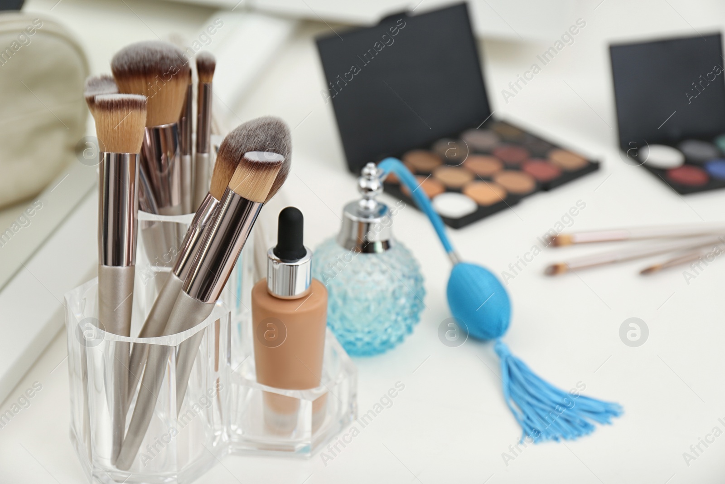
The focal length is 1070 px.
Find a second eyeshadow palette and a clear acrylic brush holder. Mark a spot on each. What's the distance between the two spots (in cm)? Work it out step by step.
Second eyeshadow palette: pixel (488, 172), depth ≈ 79.1 cm
Clear acrylic brush holder: pixel (288, 407), depth ≈ 52.7 cm
Difference in the image plane ≈ 18.4 cm
Depth difference = 79.1 - 52.7 = 26.4 cm
Total distance = sqrt(difference in the image plane^2 + depth difference^2) = sqrt(18.4^2 + 26.4^2) = 32.2 cm
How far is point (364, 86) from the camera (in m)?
0.790
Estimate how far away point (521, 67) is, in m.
0.988
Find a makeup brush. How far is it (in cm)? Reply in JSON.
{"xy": [119, 231], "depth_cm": 46.8}
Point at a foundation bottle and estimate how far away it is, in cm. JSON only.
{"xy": [288, 326], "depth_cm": 50.3}
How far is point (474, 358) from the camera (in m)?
0.600
